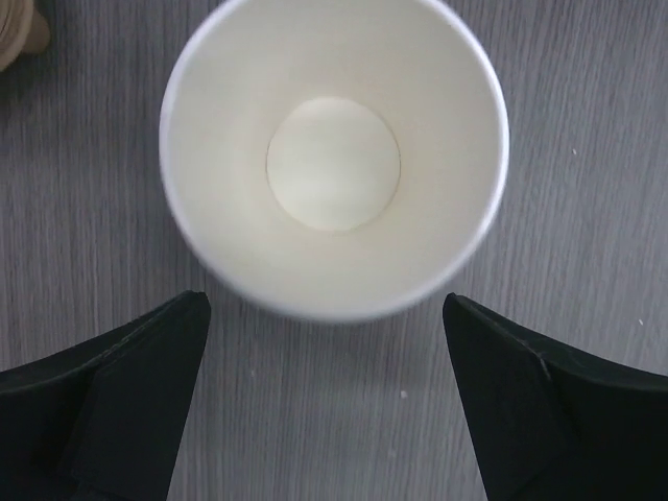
I need the depth offset of the spot at pixel <517, 365> relative to the spot at pixel <75, 435>, please. (Unit: millimetres) Reply in plain English. Depth difference is 21 mm.
I need the depth offset of the spot at pixel <578, 262> relative to the spot at pixel <476, 188>, please. (Unit: millimetres) Reply in plain English. Depth difference is 92 mm.
depth of the cup near <334, 157>
(Unit: millimetres) Reply in plain English. Depth: 190 mm.
What's the distance to the spot at pixel <323, 231> from the camera position (millimetres)? Reply in plain English. 194 mm or so.
90 mm — is the spot at pixel <227, 397> closer than that to the camera? True or false? False
